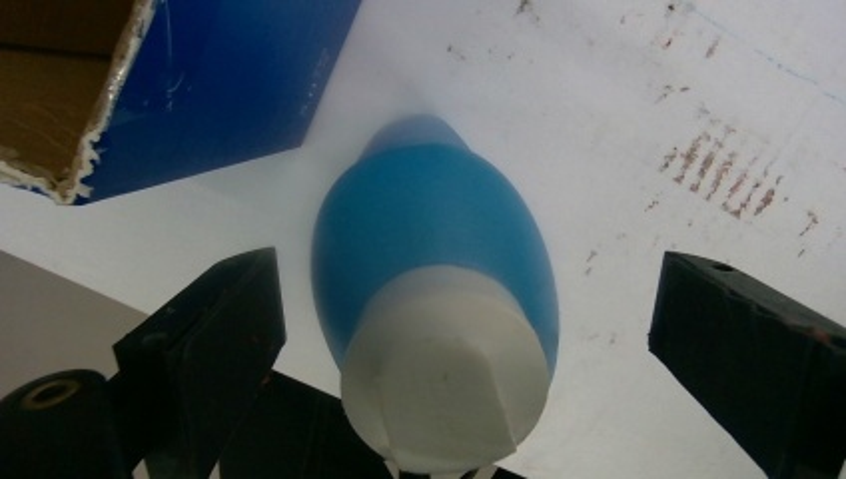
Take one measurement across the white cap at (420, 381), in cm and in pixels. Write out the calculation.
True size: about 2.8 cm
Opposite edges: (349, 418), (529, 327)
Size in the image = sqrt((529 - 349)^2 + (418 - 327)^2) = 202 px
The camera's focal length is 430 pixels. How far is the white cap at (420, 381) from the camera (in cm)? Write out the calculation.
Distance from the camera = focal length * true size / size in the image = 430 * 2.8 / 202 = 6.0 cm
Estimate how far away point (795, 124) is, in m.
0.24
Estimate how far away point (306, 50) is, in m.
0.17
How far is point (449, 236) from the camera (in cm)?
8.1
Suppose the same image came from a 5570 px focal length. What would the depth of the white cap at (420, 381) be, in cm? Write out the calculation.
Distance from the camera = focal length * true size / size in the image = 5570 * 2.8 / 202 = 77.2 cm
